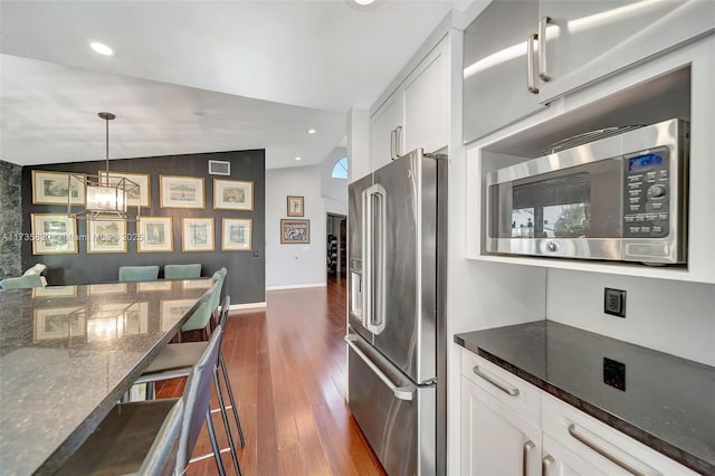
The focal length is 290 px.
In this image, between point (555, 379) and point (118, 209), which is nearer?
point (555, 379)

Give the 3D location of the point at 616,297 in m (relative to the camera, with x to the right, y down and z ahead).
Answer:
(1.12, 0.26, 1.25)

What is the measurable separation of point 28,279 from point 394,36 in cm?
467

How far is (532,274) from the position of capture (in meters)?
1.53

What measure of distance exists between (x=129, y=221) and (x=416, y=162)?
566 cm

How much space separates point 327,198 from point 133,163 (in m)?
4.41

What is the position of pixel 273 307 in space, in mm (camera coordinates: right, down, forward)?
(-1676, 1387, 5754)

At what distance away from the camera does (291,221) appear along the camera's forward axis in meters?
7.77

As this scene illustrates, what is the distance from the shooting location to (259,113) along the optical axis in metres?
3.77

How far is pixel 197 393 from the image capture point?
841 mm

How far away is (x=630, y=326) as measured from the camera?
47.8 inches

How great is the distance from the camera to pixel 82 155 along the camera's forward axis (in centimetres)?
468

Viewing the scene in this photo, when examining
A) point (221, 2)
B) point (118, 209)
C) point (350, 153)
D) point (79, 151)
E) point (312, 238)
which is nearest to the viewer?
point (221, 2)

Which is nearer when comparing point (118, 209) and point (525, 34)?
point (525, 34)

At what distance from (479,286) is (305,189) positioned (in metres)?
6.94

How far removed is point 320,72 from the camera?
1829mm

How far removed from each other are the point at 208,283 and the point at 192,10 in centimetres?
177

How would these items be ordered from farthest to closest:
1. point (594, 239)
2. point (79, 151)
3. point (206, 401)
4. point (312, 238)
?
point (312, 238)
point (79, 151)
point (206, 401)
point (594, 239)

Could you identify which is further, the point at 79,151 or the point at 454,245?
the point at 79,151

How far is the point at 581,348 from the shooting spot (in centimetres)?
122

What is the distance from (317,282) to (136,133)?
17.2ft

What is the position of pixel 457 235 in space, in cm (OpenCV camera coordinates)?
(48, -1, 139)

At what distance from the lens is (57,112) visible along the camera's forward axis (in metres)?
3.21
